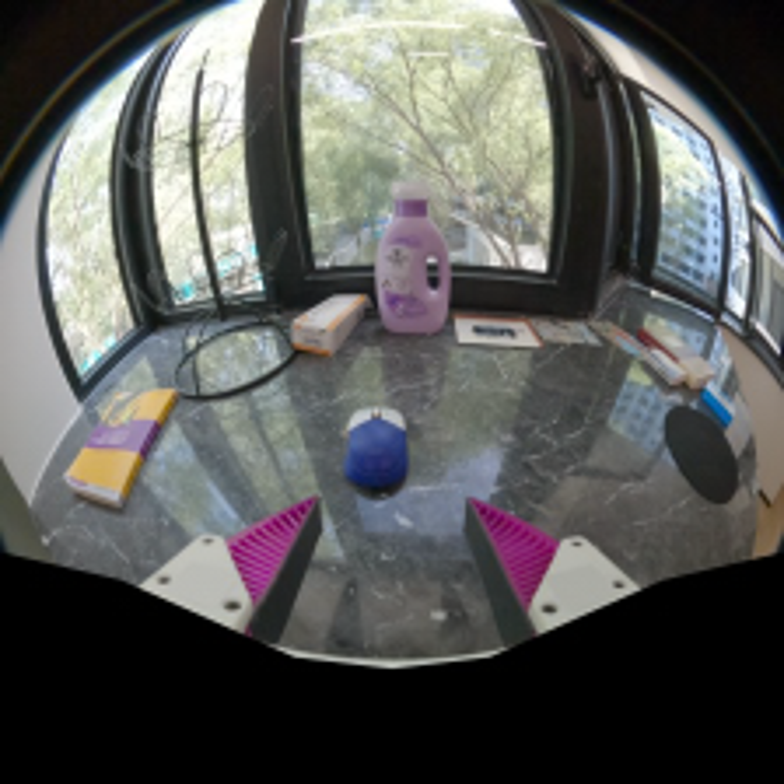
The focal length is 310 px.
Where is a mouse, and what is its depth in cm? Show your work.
Position in the image: (376, 449)
Opposite edges: (348, 448), (404, 448)
Size in the image = 404 - 348 = 56 px
True size ≈ 5.4 cm
Depth = focal length × true size / size in the image = 310 × 5.4 / 56 = 29.9 cm
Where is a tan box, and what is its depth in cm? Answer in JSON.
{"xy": [323, 330], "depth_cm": 47.2}
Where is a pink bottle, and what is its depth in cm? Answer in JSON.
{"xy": [407, 299], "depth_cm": 50.5}
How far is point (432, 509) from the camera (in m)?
0.270
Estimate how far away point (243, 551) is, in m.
0.094
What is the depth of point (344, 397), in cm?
41.1
